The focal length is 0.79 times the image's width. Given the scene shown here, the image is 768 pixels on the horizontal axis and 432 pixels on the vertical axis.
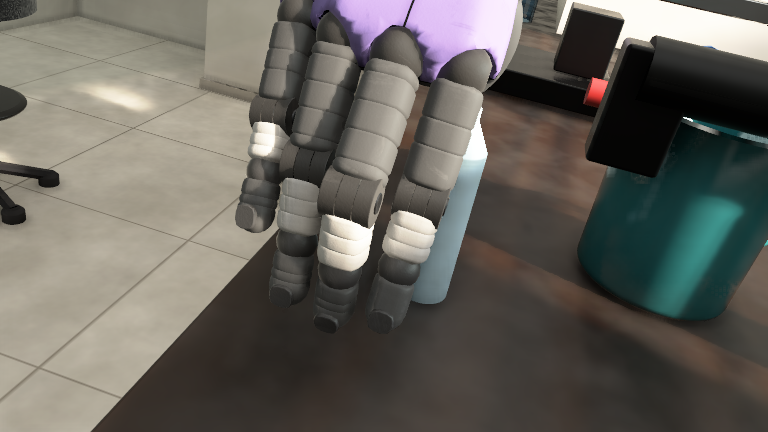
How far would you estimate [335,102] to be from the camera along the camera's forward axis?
0.189m

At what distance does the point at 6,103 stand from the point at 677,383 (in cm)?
191.6

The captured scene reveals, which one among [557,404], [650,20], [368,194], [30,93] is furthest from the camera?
[30,93]

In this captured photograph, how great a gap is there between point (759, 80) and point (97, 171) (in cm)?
217.1

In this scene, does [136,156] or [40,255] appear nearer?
[40,255]

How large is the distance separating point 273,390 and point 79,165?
2.149 metres

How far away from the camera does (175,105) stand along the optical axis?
2730 mm

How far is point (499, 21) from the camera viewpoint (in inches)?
7.45

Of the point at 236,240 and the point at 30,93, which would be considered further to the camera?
the point at 30,93

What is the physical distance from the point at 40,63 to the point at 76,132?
0.812m

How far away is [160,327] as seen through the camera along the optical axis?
58.53 inches

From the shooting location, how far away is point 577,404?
0.779 feet

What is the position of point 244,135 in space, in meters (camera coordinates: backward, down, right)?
(-2.586, -0.340, -0.589)

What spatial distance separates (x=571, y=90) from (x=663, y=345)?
34.5 cm

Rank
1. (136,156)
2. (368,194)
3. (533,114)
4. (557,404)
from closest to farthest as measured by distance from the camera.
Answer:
(368,194), (557,404), (533,114), (136,156)

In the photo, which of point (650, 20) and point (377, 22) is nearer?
point (377, 22)

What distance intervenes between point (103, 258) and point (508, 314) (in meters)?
1.625

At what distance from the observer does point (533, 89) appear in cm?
58.3

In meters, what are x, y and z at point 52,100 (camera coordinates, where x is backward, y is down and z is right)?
(-2.525, -0.476, -1.368)

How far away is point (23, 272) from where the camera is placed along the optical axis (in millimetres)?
1566

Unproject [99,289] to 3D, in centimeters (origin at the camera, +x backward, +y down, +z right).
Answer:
(-156.5, 18.8, -72.7)

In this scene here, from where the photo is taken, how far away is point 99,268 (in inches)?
64.49

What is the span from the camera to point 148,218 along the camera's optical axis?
1894 mm
